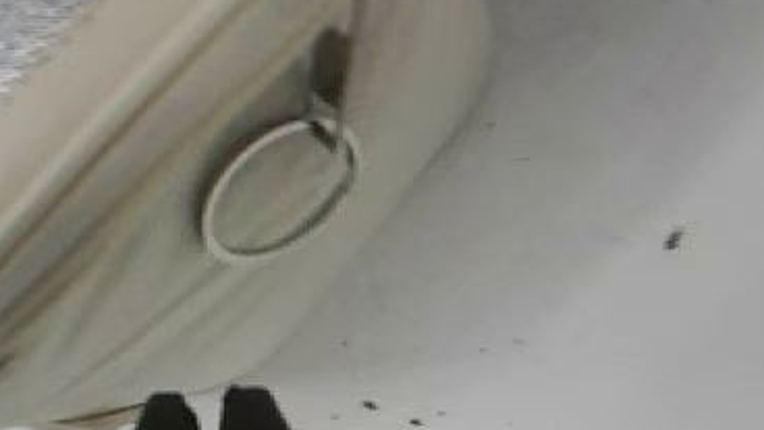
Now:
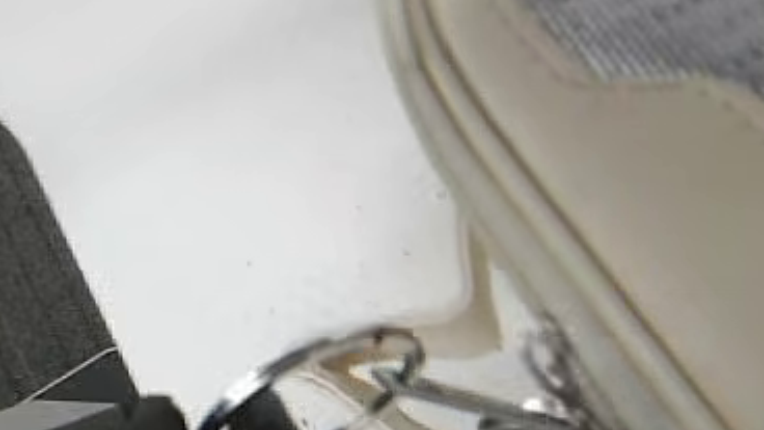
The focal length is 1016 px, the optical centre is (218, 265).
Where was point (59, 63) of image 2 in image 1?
out of view
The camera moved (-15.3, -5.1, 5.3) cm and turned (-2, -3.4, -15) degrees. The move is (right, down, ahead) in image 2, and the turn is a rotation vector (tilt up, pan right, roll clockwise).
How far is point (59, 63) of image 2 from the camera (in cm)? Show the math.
Match in image 1: out of view, so can't triangulate
Estimated depth ≈ 30.9 cm
